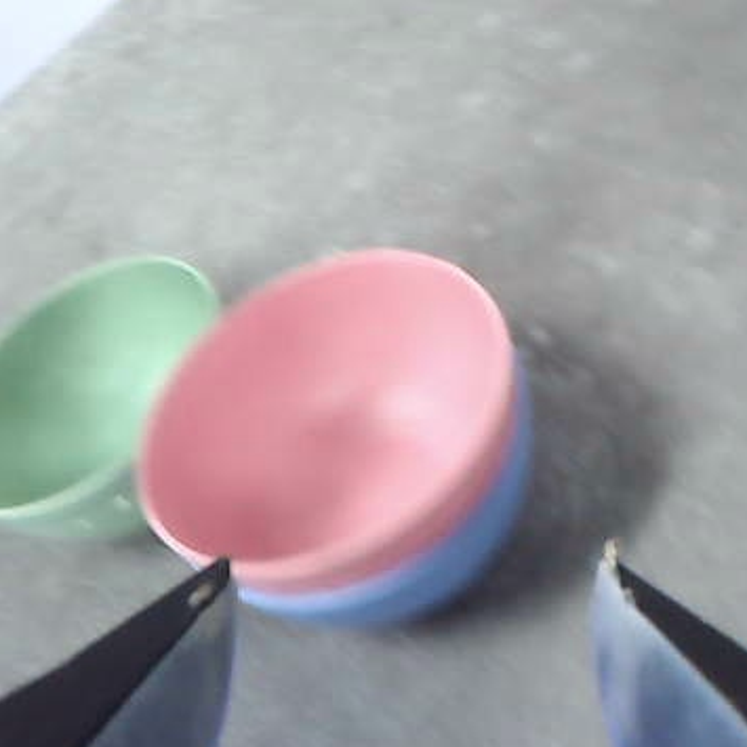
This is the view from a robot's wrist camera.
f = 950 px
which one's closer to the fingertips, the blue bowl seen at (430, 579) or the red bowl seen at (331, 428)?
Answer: blue bowl
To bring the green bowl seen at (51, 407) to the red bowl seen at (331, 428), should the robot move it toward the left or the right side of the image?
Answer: right
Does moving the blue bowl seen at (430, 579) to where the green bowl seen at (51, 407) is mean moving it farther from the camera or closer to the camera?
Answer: farther
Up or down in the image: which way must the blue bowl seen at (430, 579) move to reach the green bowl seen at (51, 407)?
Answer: up
